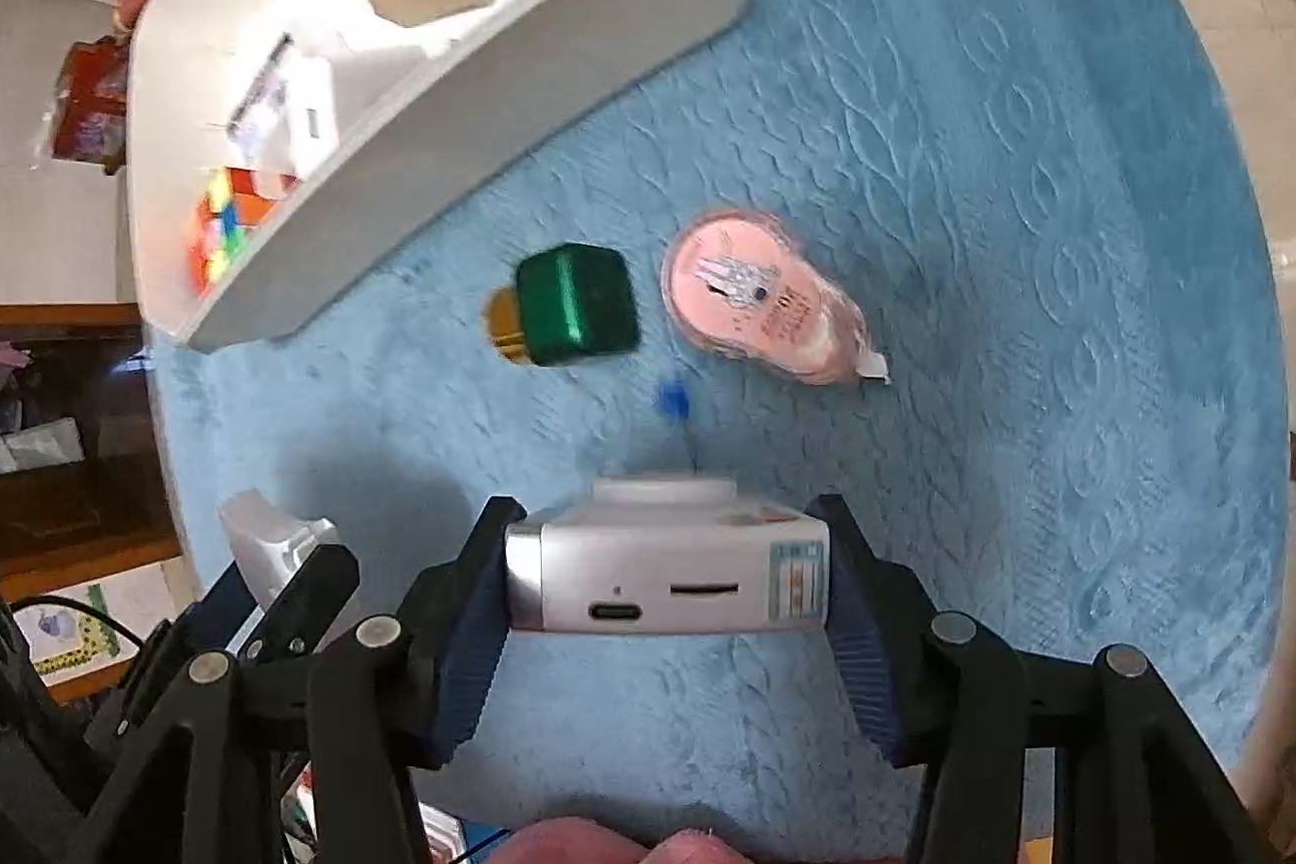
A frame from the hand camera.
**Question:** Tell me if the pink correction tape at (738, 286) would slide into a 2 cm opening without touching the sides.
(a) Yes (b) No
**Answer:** b

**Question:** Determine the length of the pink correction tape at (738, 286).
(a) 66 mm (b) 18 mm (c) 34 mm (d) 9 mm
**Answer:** a

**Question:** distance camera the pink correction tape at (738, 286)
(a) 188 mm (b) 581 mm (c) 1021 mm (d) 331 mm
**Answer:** a

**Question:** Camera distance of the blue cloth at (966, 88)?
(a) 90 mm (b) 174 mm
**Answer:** b

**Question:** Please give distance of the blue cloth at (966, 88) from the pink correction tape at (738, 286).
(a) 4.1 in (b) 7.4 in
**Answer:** a

